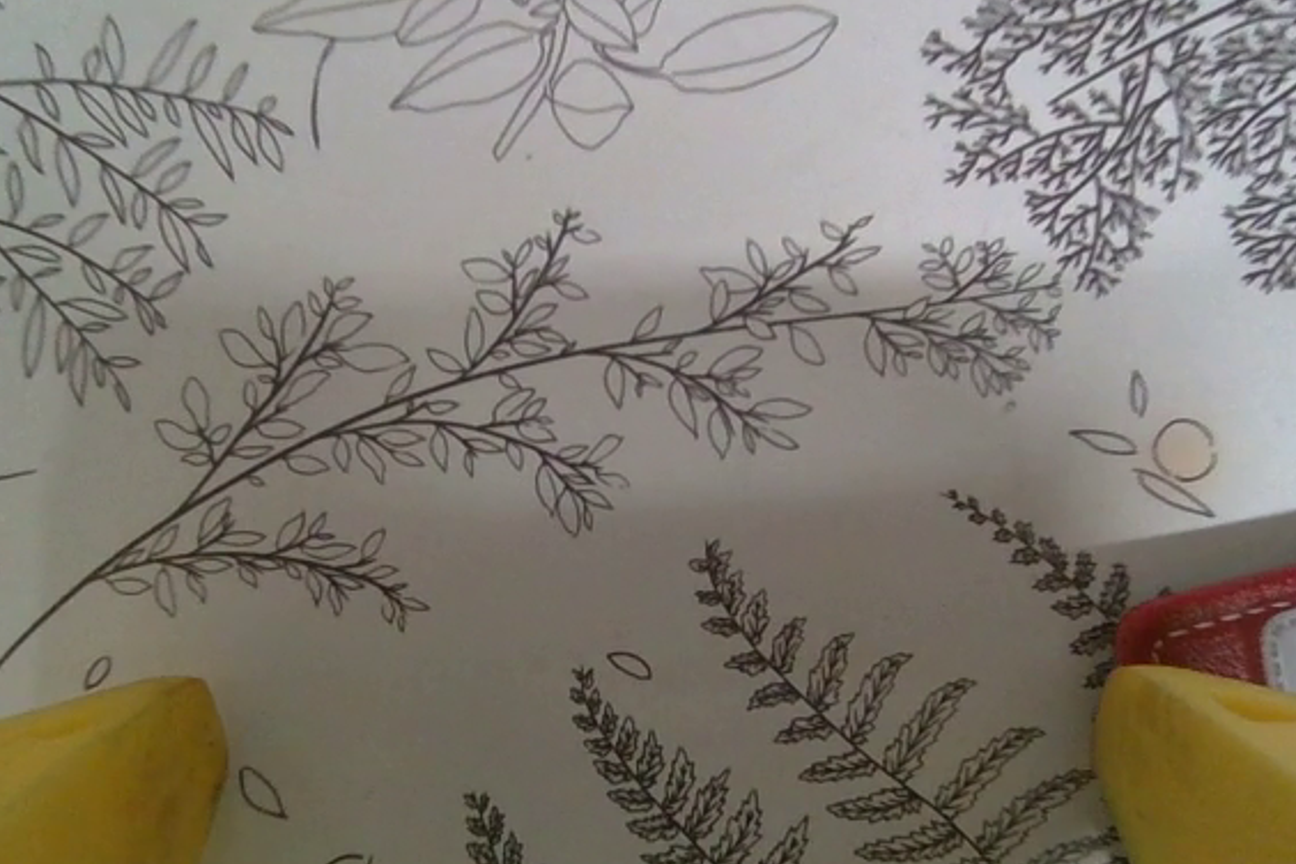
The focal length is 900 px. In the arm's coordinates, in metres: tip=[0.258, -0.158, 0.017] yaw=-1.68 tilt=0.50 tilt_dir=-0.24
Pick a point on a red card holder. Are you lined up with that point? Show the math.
Red card holder: pixel (1207, 626)
Where the gripper would land: (659, 695)
Error right in the picture ~ 0.060 m
Error up in the picture ~ 0.007 m
Picture right, in the arm's axes = (cos(yaw), sin(yaw)) = (cos(-1.68), sin(-1.68)) = (-0.109, -0.994)
Picture up, in the arm's axes = (-sin(yaw), cos(yaw)) = (0.994, -0.109)
Move = error right * picture right + error up * picture up = 0.060 * (-0.109, -0.994) + 0.007 * (0.994, -0.109) = (0.000, -0.060) m
New position = tip + move = (0.258, -0.158) + (0.000, -0.060) = (0.258, -0.218) m
Distance to move = sqrt(0.000**2 + (-0.060)**2) = 0.060 m
Lined up (within 0.02 m)? 0.060 >= 0.02, so no
